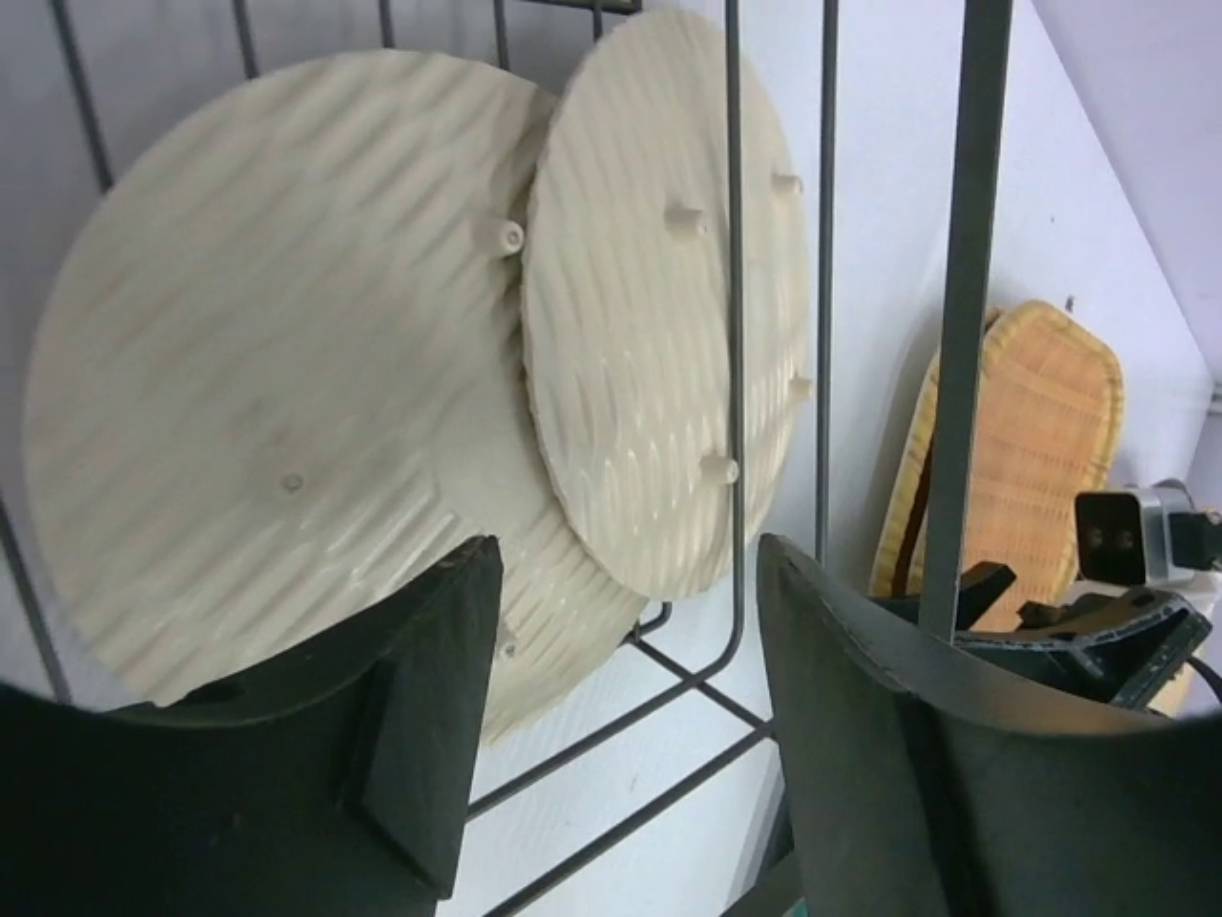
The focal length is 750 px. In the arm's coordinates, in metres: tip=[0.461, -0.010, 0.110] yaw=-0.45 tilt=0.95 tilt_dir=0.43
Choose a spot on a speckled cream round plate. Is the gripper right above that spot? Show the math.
Speckled cream round plate: pixel (277, 411)
Going straight down, the gripper lands at: (504, 512)
Error right in the picture ≈ -0.050 m
Error up in the picture ≈ 0.029 m
Picture right, in the arm's axes = (cos(yaw), sin(yaw)) = (cos(-0.45), sin(-0.45)) = (0.900, -0.435)
Picture up, in the arm's axes = (-sin(yaw), cos(yaw)) = (0.435, 0.900)
Move = error right * picture right + error up * picture up = -0.050 * (0.900, -0.435) + 0.029 * (0.435, 0.900) = (-0.032, 0.048) m
Target = tip + move = (0.461, -0.010) + (-0.032, 0.048) = (0.429, 0.038) m
Distance to move = sqrt((-0.032)^2 + 0.048^2) = 0.058 m
Lined up (within 0.02 m)? 0.058 >= 0.02, so no
